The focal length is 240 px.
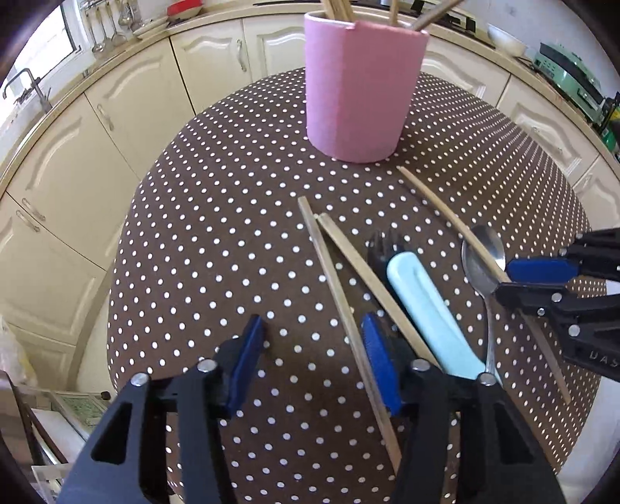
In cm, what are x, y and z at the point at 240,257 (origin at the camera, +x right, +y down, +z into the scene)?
(-4.3, -0.1, 13.8)

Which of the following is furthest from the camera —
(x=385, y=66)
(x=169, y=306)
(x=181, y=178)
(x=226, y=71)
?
(x=226, y=71)

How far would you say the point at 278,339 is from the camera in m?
0.12

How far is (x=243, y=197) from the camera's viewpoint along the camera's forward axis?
15.7cm

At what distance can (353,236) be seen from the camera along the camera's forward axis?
0.14 m

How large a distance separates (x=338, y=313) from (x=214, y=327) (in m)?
0.07

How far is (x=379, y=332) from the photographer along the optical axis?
0.315 feet

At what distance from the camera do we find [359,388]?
0.11m

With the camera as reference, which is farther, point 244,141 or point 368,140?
point 244,141

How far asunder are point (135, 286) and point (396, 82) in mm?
210

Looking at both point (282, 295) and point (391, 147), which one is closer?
point (282, 295)

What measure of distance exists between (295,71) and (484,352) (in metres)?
0.37

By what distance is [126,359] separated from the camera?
11.0cm

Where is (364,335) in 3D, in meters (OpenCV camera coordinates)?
(0.028, 0.040, 0.119)

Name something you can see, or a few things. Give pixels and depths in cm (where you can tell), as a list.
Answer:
- table (217,217): 15.0 cm
- pink holder (362,89): 11.1 cm
- sink tap (43,99)
- light blue handled utensil (422,314): 11.0 cm
- black fork (382,248): 13.9 cm
- green appliance (570,74)

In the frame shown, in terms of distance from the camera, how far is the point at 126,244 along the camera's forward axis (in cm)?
14.4

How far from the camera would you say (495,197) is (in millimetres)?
160

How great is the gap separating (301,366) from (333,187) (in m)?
0.12
